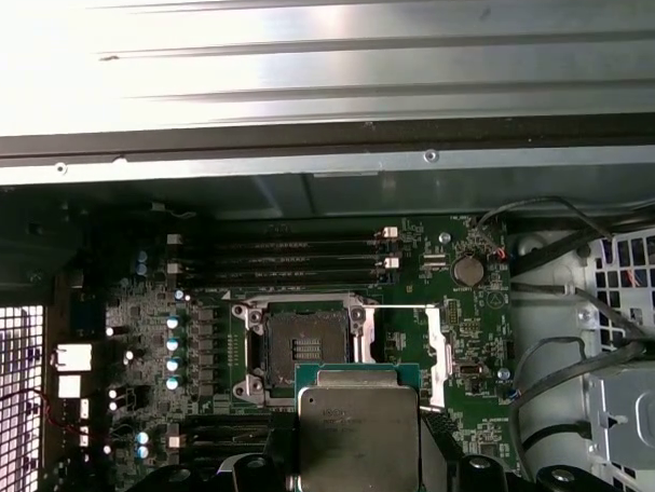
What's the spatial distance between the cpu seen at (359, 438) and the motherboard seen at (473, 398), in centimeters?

17.8 centimeters

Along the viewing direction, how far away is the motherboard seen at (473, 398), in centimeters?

28.9 centimeters

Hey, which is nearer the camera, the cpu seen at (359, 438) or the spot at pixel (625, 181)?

the cpu seen at (359, 438)

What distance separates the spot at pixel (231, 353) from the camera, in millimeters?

296 millimeters

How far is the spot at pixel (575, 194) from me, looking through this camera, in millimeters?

256 millimeters

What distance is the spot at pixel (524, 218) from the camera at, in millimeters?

315 millimeters

